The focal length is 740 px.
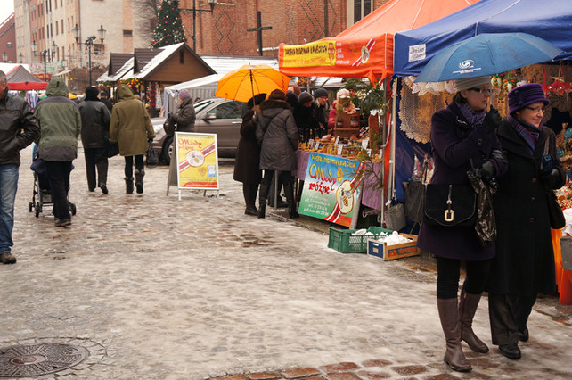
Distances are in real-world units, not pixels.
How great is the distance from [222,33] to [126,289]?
41145mm

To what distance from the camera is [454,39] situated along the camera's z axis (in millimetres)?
7324

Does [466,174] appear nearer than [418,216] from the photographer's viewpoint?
Yes

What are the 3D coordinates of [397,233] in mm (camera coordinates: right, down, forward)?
(1348, 521, 8931)

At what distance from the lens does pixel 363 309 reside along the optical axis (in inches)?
247

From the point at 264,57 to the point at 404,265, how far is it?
26201 mm

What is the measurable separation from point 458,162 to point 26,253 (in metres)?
5.86

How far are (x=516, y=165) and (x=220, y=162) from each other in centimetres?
1662

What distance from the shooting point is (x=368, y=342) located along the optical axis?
17.7ft

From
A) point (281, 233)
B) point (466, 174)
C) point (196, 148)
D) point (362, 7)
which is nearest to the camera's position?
point (466, 174)

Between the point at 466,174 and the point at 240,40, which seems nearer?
the point at 466,174

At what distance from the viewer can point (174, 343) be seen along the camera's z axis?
532 cm

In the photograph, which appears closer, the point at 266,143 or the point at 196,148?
the point at 266,143

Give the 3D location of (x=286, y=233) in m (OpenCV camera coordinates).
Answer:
(0.01, 0.59, 10.17)

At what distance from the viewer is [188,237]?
31.9 ft

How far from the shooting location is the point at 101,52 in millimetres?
79701

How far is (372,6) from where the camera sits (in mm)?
35473

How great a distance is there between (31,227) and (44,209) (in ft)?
6.44

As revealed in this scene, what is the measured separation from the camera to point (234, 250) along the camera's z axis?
8.89 meters

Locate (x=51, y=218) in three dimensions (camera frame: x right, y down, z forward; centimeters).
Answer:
(-361, 43, 1138)

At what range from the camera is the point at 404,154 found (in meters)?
9.24

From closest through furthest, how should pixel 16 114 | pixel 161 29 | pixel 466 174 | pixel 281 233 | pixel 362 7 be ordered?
1. pixel 466 174
2. pixel 16 114
3. pixel 281 233
4. pixel 362 7
5. pixel 161 29

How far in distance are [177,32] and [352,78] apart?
3568 cm
